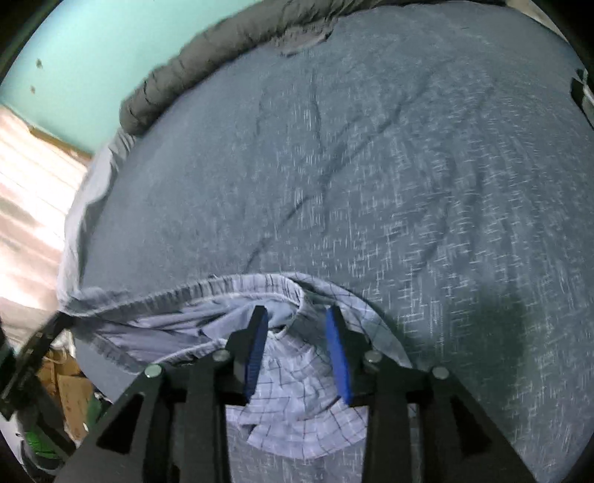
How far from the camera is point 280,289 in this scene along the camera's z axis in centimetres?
19.5

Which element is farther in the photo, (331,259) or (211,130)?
(211,130)

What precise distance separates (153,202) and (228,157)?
25.0cm

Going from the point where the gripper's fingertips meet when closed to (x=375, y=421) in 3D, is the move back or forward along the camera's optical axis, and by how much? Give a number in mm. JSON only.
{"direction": "back", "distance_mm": 82}

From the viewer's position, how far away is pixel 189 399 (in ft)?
0.17

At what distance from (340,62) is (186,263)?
17.86 inches

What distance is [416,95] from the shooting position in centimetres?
21.6

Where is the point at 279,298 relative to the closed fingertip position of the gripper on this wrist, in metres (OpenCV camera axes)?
(-0.018, 0.003, 0.069)

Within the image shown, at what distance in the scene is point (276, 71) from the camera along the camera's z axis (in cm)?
41.8

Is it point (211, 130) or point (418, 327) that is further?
point (211, 130)

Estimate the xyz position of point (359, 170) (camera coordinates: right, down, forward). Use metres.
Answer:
(0.064, -0.086, 0.220)

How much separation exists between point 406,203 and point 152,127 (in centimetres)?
117.0

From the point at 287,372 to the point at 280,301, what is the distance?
6.3cm

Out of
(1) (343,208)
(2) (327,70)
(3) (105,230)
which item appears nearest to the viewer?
(1) (343,208)

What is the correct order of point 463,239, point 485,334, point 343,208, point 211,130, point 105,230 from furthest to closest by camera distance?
point 105,230 > point 211,130 > point 343,208 > point 463,239 > point 485,334

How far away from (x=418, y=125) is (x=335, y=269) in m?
0.19

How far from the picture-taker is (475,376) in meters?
0.11

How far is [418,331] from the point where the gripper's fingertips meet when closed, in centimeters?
9.4

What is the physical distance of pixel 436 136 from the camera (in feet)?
0.62

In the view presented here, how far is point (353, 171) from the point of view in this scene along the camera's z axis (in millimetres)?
223

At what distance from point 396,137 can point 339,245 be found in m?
0.14

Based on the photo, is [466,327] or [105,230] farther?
[105,230]

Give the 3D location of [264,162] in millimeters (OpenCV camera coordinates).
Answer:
(-47, -124, 294)

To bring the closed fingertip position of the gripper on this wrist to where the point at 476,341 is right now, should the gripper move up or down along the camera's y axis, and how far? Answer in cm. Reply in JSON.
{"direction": "down", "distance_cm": 3.0}

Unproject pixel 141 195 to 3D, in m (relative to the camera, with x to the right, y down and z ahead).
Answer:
(-0.444, -0.165, 0.520)

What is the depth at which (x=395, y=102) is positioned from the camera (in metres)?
0.23

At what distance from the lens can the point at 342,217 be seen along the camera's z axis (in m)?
0.21
